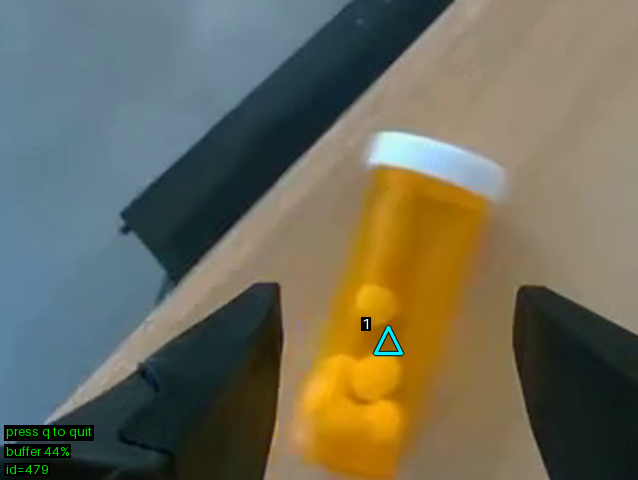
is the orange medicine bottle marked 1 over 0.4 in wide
Yes.
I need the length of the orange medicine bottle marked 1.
My estimate is 2.7 in.
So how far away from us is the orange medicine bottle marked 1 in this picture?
Estimated at 5.2 in.
